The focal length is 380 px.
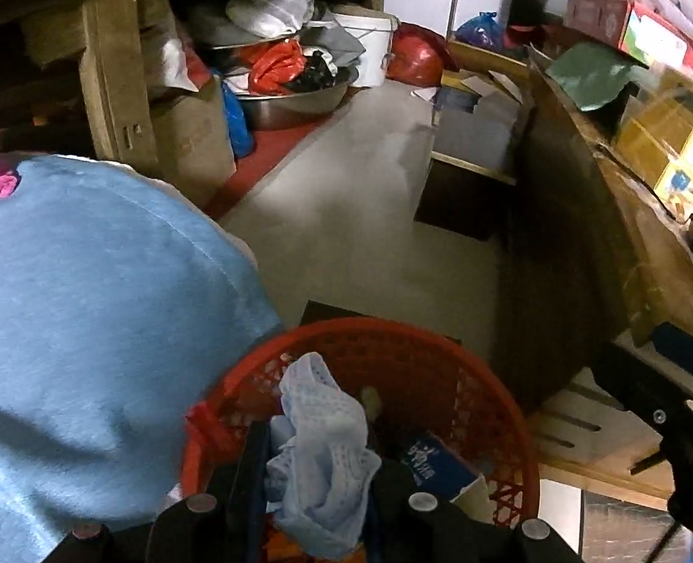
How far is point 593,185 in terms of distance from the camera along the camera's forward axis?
1.129ft

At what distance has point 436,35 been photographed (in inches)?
60.41

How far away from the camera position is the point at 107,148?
18.15 inches

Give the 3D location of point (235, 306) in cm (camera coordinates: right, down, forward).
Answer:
(-8.1, 1.8, 26.8)

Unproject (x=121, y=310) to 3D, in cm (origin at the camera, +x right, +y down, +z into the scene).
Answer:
(-14.0, 1.4, 20.6)

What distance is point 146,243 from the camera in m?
0.246

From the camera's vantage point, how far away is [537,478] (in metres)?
0.209

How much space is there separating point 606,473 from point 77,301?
0.636m

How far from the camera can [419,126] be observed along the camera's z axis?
133.4 centimetres

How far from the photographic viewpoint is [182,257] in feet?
0.831

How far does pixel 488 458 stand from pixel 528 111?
2.703 ft

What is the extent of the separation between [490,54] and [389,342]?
1847mm

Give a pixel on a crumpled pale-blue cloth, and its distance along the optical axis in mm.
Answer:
[321, 454], 86 mm

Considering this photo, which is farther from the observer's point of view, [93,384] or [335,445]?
[93,384]

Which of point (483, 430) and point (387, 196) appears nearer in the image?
point (483, 430)

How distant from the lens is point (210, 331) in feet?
0.792

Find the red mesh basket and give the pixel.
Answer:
(504,404)

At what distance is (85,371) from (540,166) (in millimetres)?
715

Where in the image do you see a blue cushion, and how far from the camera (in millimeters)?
(31, 344), 168 millimeters
